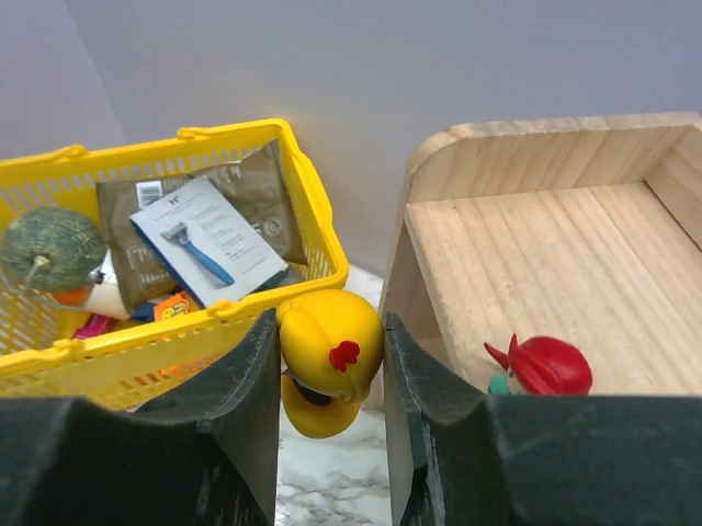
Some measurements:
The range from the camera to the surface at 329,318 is 5 inches.
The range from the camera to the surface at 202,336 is 20 inches.
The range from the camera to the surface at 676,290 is 10 inches.
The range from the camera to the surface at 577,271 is 11 inches.
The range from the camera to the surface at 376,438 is 24 inches.
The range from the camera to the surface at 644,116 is 11 inches.
